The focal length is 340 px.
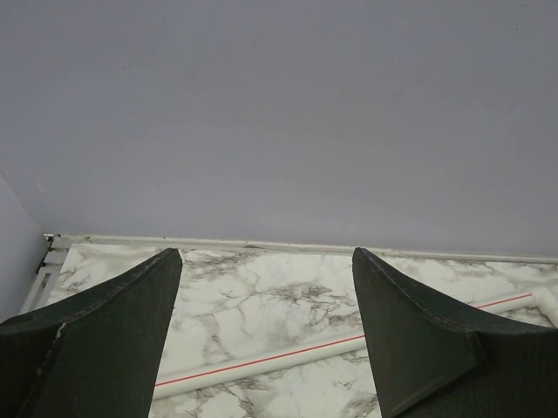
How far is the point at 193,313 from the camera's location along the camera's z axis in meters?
0.513

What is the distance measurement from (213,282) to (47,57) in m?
0.364

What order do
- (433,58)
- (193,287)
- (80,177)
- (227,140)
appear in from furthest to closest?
(193,287) → (80,177) → (227,140) → (433,58)

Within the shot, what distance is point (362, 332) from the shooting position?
0.527 meters

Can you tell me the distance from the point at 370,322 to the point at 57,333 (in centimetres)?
9.4

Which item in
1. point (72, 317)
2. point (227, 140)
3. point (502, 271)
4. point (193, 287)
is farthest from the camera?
point (502, 271)

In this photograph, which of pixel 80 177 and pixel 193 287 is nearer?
pixel 80 177

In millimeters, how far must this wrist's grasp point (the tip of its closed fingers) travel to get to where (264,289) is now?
421

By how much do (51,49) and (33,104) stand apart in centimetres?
8.5

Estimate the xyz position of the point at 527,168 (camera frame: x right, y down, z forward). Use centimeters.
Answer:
(35.3, -6.5, 48.7)

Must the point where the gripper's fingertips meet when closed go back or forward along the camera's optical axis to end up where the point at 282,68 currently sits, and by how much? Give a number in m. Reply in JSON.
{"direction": "forward", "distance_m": 0.214}

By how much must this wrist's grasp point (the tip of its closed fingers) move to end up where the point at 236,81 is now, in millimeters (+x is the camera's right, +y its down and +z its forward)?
(-43, -164, 224)

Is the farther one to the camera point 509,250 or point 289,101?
point 509,250

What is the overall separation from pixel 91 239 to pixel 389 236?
0.517m

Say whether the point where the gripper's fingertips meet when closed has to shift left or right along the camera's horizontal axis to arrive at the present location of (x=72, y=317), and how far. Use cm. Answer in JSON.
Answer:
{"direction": "left", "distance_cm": 4.0}

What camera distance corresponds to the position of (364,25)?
33.0 cm

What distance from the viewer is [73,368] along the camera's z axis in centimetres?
7.2

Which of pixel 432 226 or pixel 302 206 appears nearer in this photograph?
pixel 302 206

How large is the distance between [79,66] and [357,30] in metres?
0.291

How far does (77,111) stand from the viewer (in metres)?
0.401

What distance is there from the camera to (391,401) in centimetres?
9.9

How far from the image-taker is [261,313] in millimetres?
529

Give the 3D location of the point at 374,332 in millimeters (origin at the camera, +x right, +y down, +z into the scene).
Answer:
(31, 40, 116)

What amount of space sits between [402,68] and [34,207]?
0.563 m

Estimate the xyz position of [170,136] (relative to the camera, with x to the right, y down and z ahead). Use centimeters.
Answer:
(-14.1, -9.8, 43.2)

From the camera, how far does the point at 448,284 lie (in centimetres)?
61.1

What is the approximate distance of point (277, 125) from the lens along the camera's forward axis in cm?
42.2
